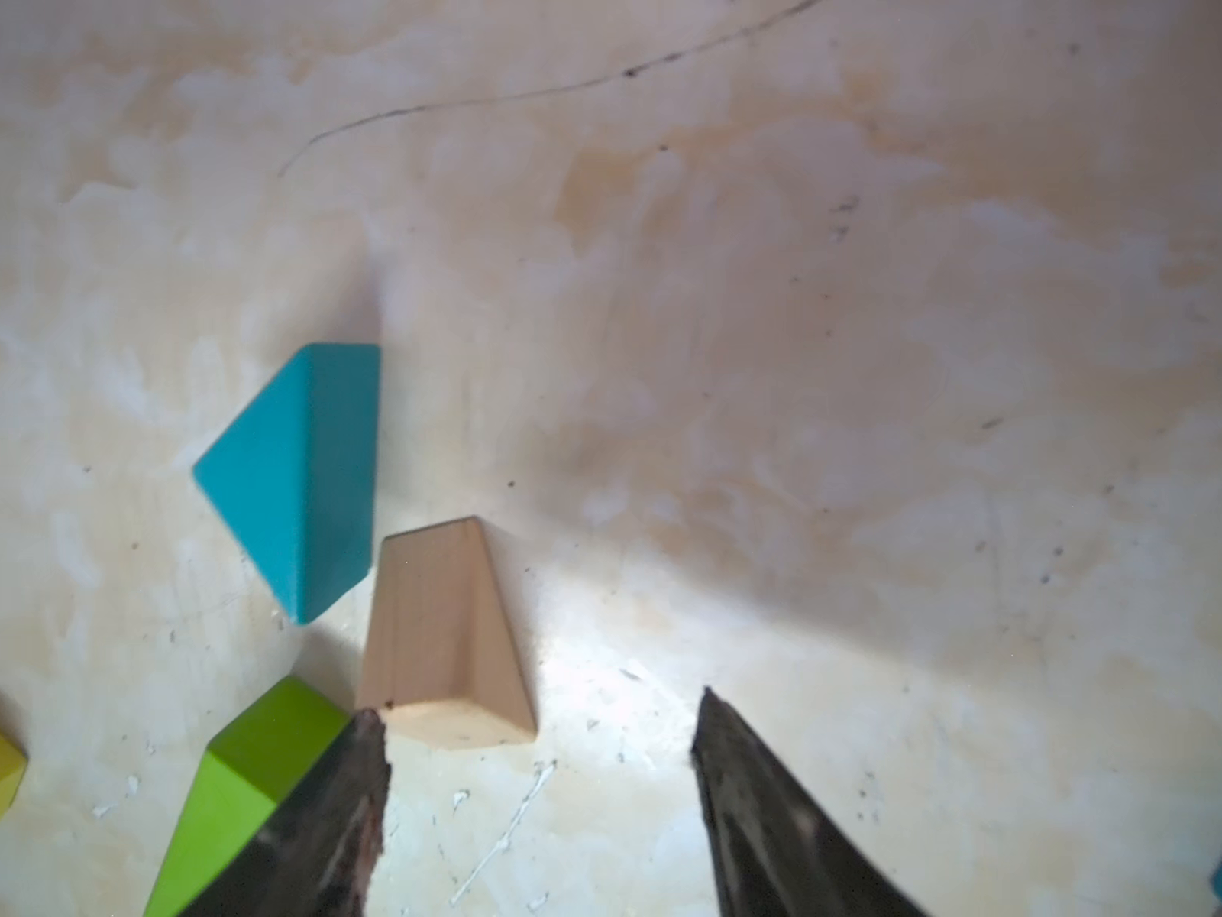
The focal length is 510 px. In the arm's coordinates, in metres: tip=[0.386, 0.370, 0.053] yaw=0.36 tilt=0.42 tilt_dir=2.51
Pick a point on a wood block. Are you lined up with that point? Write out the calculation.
Wood block: pixel (444, 673)
Going straight down, the gripper lands at: (576, 642)
Gap right in the image ≈ -0.023 m
Gap up in the image ≈ 0.003 m
Image right, in the arm's axes = (cos(yaw), sin(yaw)) = (cos(0.36), sin(0.36)) = (0.936, 0.352)
Image up, in the arm's axes = (-sin(yaw), cos(yaw)) = (-0.352, 0.936)
Move = gap right · image right + gap up · image up = -0.023 · (0.936, 0.352) + 0.003 · (-0.352, 0.936) = (-0.023, -0.005) m
Goal = tip + move = (0.386, 0.370) + (-0.023, -0.005) = (0.363, 0.365) m
Distance to move = √((-0.023)² + (-0.005)²) = 0.024 m
Lined up (within 0.02 m)? 0.024 ≥ 0.02, so no
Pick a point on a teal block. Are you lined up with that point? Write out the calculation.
Teal block: pixel (286, 472)
Going straight down, the gripper lands at: (576, 642)
Gap right in the image ≈ -0.056 m
Gap up in the image ≈ 0.042 m
Image right, in the arm's axes = (cos(yaw), sin(yaw)) = (cos(0.36), sin(0.36)) = (0.936, 0.352)
Image up, in the arm's axes = (-sin(yaw), cos(yaw)) = (-0.352, 0.936)
Move = gap right · image right + gap up · image up = -0.056 · (0.936, 0.352) + 0.042 · (-0.352, 0.936) = (-0.067, 0.020) m
Goal = tip + move = (0.386, 0.370) + (-0.067, 0.020) = (0.319, 0.390) m
Distance to move = √((-0.067)² + 0.020²) = 0.070 m
Lined up (within 0.02 m)? 0.070 ≥ 0.02, so no
